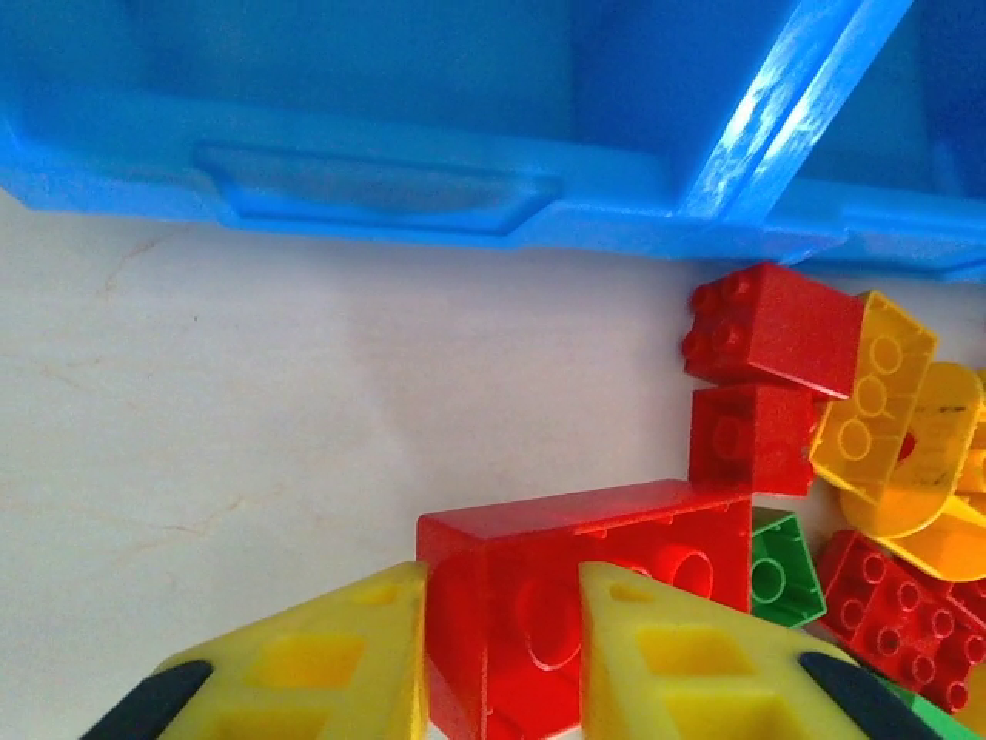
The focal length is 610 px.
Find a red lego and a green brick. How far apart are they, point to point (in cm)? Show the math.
Red lego: pixel (772, 324), depth ≈ 17.4 cm
Green brick: pixel (789, 600), depth ≈ 18.2 cm
Gap across the image ≈ 8.4 cm
Depth gap = 18.2 - 17.4 = 0.8 cm
Total distance = √(gap across the image² + depth gap²) = √(8.4² + 0.8²) = 8.4 cm
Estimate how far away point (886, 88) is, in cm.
23.2
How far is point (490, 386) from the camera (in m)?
0.181
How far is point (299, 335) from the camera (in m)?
0.167
